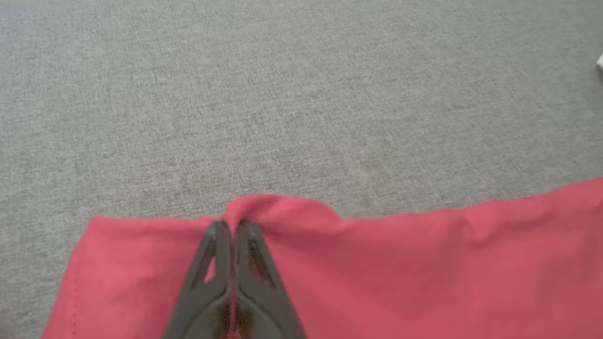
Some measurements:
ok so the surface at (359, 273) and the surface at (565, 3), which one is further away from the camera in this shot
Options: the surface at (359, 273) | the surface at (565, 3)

the surface at (565, 3)

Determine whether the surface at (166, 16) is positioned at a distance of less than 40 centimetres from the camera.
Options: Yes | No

Yes

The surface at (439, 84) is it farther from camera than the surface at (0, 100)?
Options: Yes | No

Yes

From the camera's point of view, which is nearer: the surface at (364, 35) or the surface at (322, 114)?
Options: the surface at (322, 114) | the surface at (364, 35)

the surface at (322, 114)

